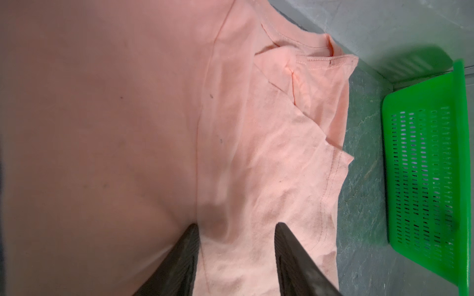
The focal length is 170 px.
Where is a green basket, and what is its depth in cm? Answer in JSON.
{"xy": [425, 110], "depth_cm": 27.2}
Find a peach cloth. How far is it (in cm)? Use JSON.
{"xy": [173, 109], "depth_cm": 9.2}
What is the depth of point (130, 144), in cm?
8.0
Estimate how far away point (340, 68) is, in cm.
18.8
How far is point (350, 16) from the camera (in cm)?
20.2
